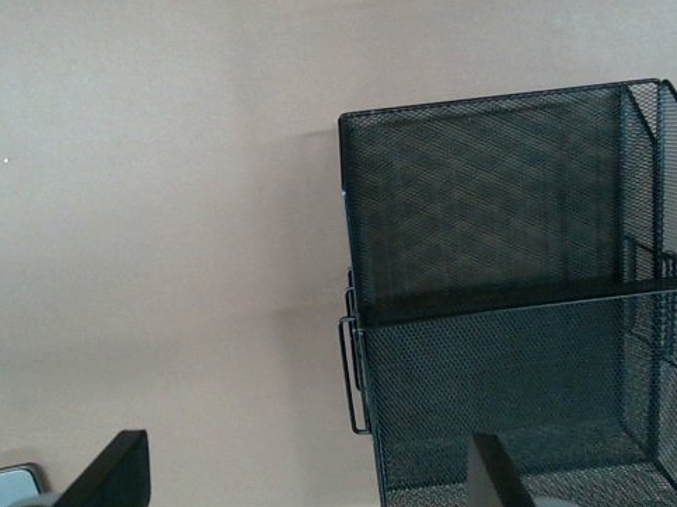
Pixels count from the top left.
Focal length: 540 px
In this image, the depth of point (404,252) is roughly 49cm.
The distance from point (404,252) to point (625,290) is 19cm.
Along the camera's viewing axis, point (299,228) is 49cm out.
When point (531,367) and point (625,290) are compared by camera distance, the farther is point (531,367).
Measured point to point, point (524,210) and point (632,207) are 9cm apart.
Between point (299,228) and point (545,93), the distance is 24cm.
